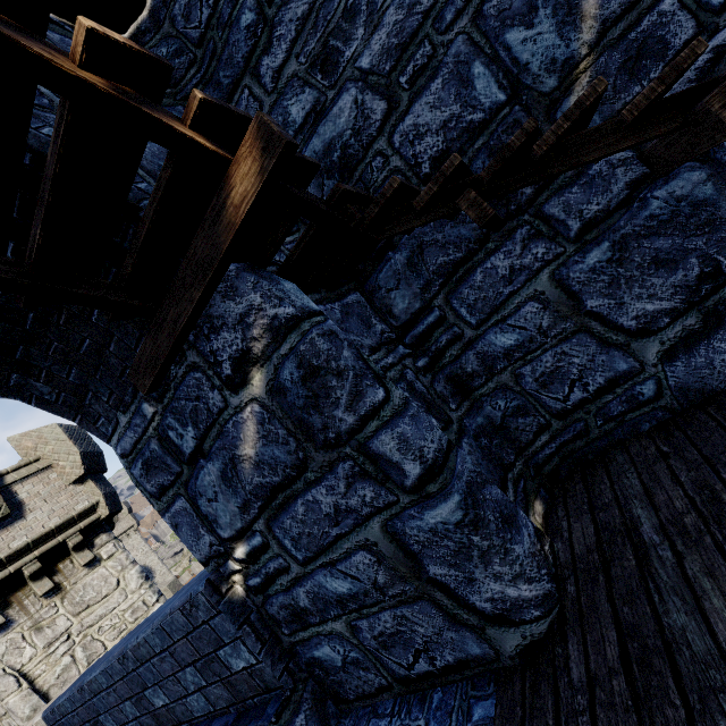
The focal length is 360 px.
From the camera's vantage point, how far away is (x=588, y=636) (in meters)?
1.88

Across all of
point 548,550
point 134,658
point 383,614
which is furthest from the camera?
point 134,658

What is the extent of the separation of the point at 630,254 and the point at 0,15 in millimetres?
3413

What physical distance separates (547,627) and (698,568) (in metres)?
0.78

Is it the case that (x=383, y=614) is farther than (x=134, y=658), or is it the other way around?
(x=134, y=658)

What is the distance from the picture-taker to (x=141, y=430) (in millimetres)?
2859

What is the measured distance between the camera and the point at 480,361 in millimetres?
3234

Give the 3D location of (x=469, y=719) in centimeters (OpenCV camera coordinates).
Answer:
(59, 199, 203)

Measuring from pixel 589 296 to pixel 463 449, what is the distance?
1.51 meters

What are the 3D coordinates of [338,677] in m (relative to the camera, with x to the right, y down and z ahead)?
(-0.18, 2.38, 2.74)

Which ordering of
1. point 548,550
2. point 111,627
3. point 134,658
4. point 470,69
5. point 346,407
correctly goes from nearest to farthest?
point 346,407
point 548,550
point 470,69
point 134,658
point 111,627

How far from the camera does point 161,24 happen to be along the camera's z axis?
3.55m

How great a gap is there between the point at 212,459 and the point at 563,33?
3755 mm

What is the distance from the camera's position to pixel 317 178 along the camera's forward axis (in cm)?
336

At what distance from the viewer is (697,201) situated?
2373 mm

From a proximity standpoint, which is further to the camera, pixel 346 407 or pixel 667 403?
pixel 667 403

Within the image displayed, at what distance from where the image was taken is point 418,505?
200cm

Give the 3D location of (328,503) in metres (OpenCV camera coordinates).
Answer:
(-0.22, 0.87, 2.27)

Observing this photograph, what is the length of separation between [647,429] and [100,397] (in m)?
4.34

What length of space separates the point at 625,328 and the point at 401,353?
5.61 ft

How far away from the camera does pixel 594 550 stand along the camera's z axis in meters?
2.29

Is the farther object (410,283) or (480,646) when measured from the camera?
(410,283)

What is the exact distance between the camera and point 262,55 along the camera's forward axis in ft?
10.6
